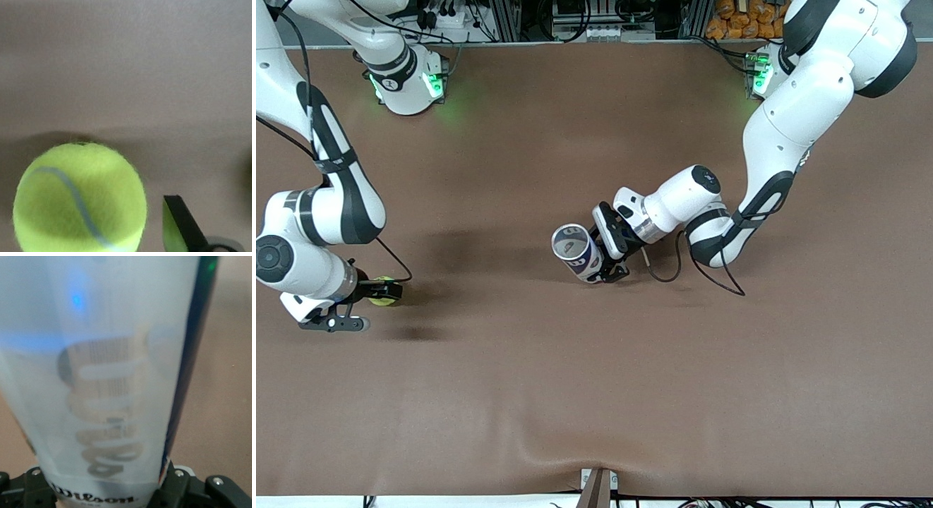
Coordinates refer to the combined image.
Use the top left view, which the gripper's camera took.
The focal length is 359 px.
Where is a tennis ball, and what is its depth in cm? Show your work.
Pixel: (79, 223)
Opposite edges: (13, 212), (147, 212)
Size in the image = 147 - 13 = 134 px
Physical size ≈ 6.1 cm
Depth = focal length · physical size / size in the image = 359 · 6.1 / 134 = 16.3 cm
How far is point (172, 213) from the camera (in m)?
0.134
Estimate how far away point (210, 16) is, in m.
0.190
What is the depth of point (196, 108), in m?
0.201
